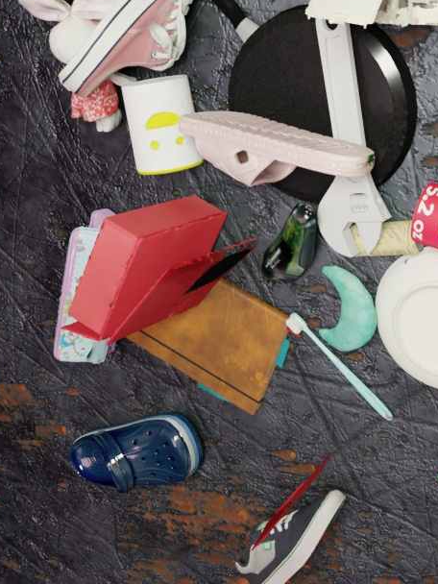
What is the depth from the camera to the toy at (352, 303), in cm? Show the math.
Opposite edges: (348, 270), (344, 352)
True size across the view ≈ 9.8 cm
Size in the image = √((348 − 344)² + (352 − 270)²) = 82 px
Focal length ≈ 880 px
Depth = focal length × true size ÷ size in the image = 880 × 9.8 ÷ 82 = 105.2 cm
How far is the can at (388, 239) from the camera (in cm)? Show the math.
Opposite edges: (351, 236), (411, 230)
True size across the view ≈ 6.7 cm
Size in the image = √((411 − 351)² + (236 − 230)²) = 60 px
Depth = focal length × true size ÷ size in the image = 880 × 6.7 ÷ 60 = 98.3 cm
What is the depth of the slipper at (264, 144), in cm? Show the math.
Opposite edges: (179, 119), (370, 172)
True size across the view ≈ 21.3 cm
Size in the image = √((370 − 179)² + (172 − 119)²) = 198 px
Depth = focal length × true size ÷ size in the image = 880 × 21.3 ÷ 198 = 94.7 cm
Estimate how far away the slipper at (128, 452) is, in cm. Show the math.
Opposite edges: (76, 471), (199, 439)
True size across the view ≈ 18.5 cm
Size in the image = √((199 − 76)² + (471 − 439)²) = 127 px
Depth = focal length × true size ÷ size in the image = 880 × 18.5 ÷ 127 = 128.2 cm
